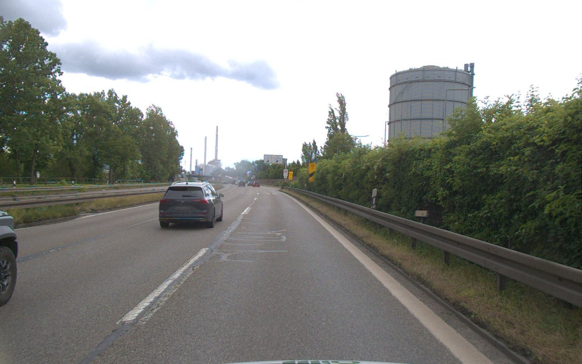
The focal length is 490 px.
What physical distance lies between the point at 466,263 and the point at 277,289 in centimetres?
338

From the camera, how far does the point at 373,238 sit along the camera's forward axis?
1220cm

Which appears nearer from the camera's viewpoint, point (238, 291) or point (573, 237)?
point (573, 237)

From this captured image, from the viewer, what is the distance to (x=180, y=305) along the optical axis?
239 inches

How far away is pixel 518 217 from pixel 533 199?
71 centimetres

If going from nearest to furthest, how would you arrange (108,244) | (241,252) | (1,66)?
(241,252), (108,244), (1,66)

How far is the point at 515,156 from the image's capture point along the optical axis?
6.91 m

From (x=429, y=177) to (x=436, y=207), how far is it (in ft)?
2.40

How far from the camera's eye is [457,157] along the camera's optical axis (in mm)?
8344

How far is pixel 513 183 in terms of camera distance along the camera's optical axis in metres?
7.07

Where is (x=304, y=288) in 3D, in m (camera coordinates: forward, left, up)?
(7.09, -0.13, -1.51)

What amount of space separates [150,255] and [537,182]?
741 cm

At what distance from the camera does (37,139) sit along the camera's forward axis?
168 ft

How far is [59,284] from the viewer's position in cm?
709

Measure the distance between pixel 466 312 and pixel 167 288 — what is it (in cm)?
405

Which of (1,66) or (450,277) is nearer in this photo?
(450,277)

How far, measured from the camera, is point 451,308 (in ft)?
19.6

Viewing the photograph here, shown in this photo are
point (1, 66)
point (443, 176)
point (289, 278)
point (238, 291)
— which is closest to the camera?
point (238, 291)

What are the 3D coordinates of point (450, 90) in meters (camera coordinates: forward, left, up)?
(35.20, -11.11, 6.09)

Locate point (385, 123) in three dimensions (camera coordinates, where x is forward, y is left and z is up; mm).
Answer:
(54464, -10016, 5942)

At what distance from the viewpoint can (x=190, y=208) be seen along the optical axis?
1451 centimetres

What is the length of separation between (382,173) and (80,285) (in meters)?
11.2
